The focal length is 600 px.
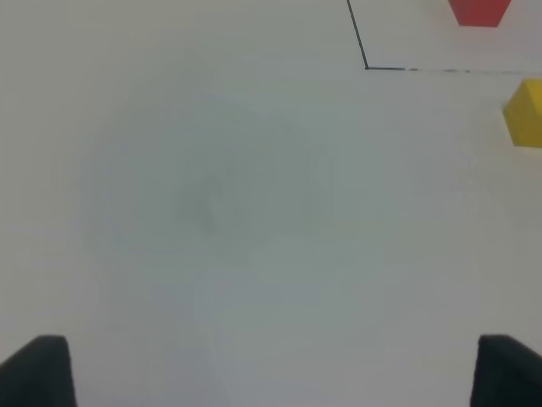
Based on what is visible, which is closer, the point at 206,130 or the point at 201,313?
the point at 201,313

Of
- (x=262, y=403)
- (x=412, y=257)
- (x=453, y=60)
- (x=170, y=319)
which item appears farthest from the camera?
(x=453, y=60)

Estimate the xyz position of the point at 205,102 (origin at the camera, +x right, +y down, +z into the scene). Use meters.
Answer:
(-0.053, -0.081, 0.489)

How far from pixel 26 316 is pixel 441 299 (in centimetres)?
26.4

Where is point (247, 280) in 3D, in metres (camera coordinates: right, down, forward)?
(-0.016, 0.050, 0.395)

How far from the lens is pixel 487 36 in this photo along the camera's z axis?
59.3cm

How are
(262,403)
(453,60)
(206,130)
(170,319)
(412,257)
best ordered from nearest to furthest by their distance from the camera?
(262,403) < (170,319) < (412,257) < (206,130) < (453,60)

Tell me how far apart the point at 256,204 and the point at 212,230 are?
39 mm

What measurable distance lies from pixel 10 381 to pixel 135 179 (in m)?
0.343

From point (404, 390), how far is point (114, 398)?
0.556 ft

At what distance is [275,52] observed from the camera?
0.538m

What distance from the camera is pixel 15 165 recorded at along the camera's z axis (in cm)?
42.6

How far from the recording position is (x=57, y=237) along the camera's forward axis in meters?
0.395

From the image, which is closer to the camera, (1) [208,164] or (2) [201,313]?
(2) [201,313]

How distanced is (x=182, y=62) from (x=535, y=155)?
0.304m

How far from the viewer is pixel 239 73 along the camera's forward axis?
1.691 feet

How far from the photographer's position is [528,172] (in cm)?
49.0

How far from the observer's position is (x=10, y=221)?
39.8cm

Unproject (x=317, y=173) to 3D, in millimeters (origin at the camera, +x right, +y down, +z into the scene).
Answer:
(36, -23, 460)

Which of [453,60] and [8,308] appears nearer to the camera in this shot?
[8,308]

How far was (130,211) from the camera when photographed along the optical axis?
415 millimetres

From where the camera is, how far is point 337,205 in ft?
1.456

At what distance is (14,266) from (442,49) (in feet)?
1.368
